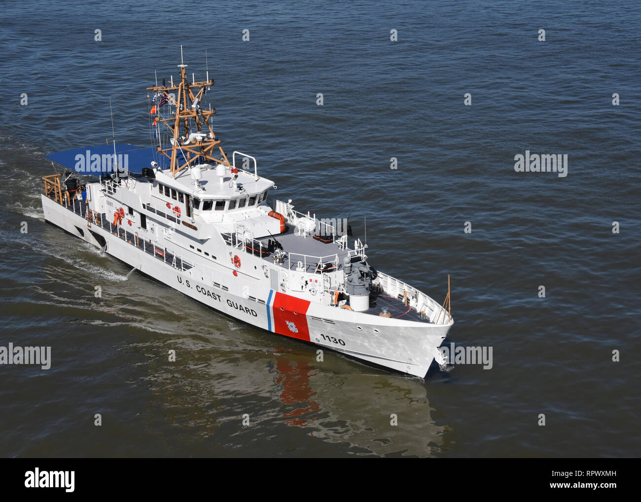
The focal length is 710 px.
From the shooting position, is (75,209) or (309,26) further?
(309,26)

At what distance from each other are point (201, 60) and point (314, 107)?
16298 millimetres

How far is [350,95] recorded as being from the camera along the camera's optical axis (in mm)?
62844

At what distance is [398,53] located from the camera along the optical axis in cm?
7062

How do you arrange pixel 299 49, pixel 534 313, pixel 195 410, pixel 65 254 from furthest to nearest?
pixel 299 49 > pixel 65 254 > pixel 534 313 > pixel 195 410

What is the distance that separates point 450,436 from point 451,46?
51.5m

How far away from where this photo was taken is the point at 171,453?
2798 centimetres

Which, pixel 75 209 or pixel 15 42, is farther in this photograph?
pixel 15 42

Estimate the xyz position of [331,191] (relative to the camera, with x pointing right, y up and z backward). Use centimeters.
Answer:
(73, 409, -4869)

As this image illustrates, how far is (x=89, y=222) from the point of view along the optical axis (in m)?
43.9

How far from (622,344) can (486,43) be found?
4544 centimetres

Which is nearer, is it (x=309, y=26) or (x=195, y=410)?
(x=195, y=410)

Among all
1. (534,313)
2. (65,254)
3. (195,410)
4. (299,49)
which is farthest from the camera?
(299,49)

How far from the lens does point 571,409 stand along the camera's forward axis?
30.0m

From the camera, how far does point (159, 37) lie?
257 feet

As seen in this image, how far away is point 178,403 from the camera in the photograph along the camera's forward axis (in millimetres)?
31016

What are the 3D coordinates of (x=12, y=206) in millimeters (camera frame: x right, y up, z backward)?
(-21400, 3062, -49062)

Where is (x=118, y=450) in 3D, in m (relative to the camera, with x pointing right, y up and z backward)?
(-8.02, -7.92, -28.09)

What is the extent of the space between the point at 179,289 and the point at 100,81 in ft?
122

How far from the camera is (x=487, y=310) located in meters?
36.4

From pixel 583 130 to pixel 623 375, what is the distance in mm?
28423

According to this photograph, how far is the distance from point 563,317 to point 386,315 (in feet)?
33.2

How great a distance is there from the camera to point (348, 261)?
1288 inches
